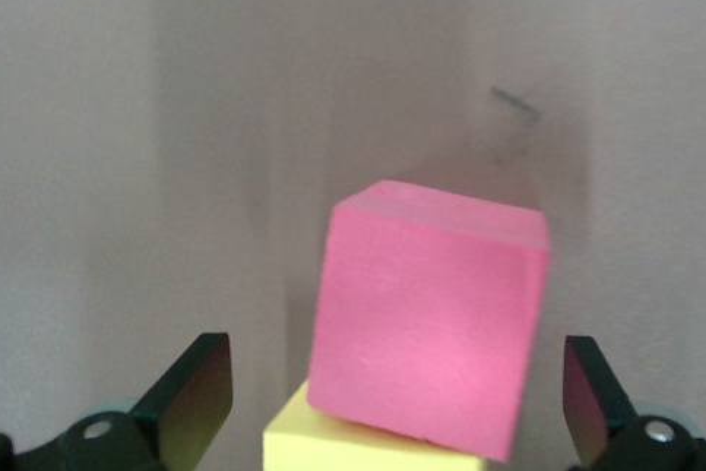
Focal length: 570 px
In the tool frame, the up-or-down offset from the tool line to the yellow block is 1.9 centimetres down.
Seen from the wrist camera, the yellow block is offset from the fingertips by 2.0 centimetres left.
